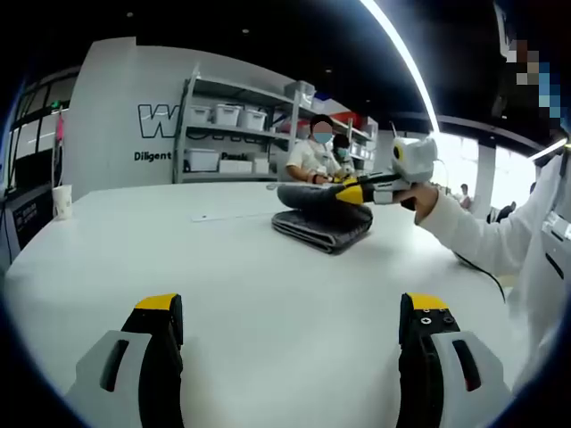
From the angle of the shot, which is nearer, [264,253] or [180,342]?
[180,342]

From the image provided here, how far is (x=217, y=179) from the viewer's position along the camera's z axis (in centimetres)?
258.5

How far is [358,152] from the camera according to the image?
3938 mm

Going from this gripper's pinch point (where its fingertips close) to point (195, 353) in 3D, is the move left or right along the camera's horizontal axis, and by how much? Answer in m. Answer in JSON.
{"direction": "left", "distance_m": 0.068}

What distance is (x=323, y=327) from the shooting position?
0.486ft

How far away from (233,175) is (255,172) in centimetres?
44.4

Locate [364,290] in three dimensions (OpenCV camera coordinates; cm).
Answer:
(9.3, 9.4, 20.7)

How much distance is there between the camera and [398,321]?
14.9 cm

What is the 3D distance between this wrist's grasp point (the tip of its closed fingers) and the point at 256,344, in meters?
0.058

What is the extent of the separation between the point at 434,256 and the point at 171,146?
2.789 meters

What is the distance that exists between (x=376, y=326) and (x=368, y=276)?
98mm

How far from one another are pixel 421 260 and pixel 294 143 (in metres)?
2.633

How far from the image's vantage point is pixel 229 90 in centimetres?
198.7

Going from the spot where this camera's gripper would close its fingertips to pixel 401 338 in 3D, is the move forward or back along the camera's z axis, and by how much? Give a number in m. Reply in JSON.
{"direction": "back", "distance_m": 0.048}

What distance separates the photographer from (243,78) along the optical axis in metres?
2.420

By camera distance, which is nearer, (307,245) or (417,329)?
(417,329)

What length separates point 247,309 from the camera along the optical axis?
16.2 cm

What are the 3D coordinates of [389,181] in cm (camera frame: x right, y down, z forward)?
(18.4, -6.1, 30.9)

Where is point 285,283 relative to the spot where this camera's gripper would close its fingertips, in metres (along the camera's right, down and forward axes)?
(-0.002, 0.031, 0.090)

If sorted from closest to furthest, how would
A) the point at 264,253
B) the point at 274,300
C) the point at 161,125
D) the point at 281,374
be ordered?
1. the point at 281,374
2. the point at 274,300
3. the point at 264,253
4. the point at 161,125

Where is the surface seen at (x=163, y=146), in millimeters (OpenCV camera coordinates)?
(-1685, -909, 2003)

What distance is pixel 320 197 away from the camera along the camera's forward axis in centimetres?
35.4

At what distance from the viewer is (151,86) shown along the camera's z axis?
5.098ft

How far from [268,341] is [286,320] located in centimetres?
3.1

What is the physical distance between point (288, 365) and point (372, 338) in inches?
3.13

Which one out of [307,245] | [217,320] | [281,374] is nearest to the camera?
[281,374]

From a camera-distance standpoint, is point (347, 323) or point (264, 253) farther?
point (264, 253)
